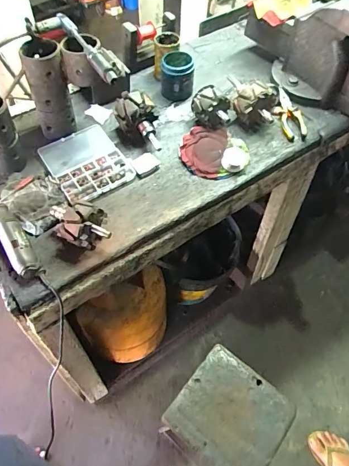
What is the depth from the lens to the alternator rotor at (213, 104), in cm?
97.0
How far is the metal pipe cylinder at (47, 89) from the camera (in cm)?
89.2
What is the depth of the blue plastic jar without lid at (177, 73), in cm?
103.3
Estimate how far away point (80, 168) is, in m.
0.89
